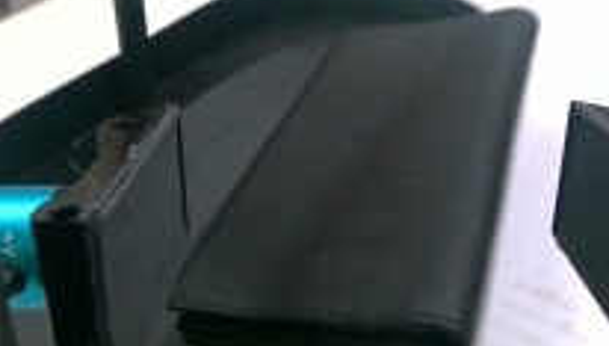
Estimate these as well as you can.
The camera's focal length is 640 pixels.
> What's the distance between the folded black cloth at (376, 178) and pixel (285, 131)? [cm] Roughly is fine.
Approx. 6 centimeters
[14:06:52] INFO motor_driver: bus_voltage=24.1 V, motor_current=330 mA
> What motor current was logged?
330 mA
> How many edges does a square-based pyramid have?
Eight edges
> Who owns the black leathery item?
I can't tell from the photo who owns it.
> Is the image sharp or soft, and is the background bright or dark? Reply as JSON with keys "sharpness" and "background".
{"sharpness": "soft", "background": "bright"}
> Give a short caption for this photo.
Black leather-like item near a gripper
